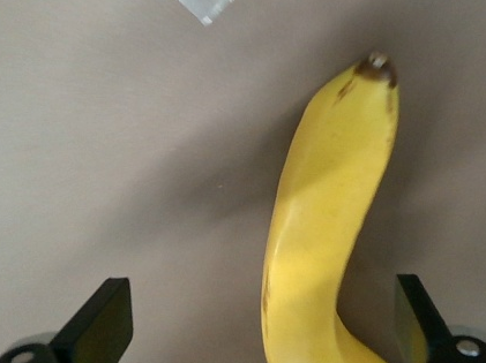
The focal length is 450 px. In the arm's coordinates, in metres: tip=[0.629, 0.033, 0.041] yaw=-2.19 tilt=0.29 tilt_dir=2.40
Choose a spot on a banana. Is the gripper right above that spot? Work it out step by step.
Banana: pixel (344, 135)
Going straight down, the gripper lands at: (268, 261)
Gap right in the image: about 0.029 m
Gap up in the image: about 0.053 m
Image right, in the arm's axes = (cos(yaw), sin(yaw)) = (cos(-2.19), sin(-2.19)) = (-0.580, -0.814)
Image up, in the arm's axes = (-sin(yaw), cos(yaw)) = (0.814, -0.580)
Move = gap right * image right + gap up * image up = 0.029 * (-0.580, -0.814) + 0.053 * (0.814, -0.580) = (0.026, -0.054) m
New position = tip + move = (0.629, 0.033) + (0.026, -0.054) = (0.655, -0.021) m
Length of the move = sqrt(0.026^2 + (-0.054)^2) = 0.060 m
Lined up (within 0.02 m)? 0.060 >= 0.02, so no
